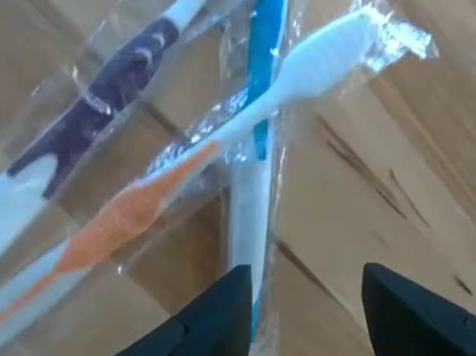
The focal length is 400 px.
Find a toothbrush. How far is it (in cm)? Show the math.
Location: (11, 203)
Edges: (29, 147), (64, 179)
Apparent span = √((64 − 29)² + (179 − 147)²) = 47 px
Physical span ≈ 1.2 cm
Depth = focal length × physical span / apparent span = 400 × 1.2 / 47 = 10.2 cm
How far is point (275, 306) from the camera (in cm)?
12.8
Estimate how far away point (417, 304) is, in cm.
7.9
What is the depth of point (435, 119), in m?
0.129
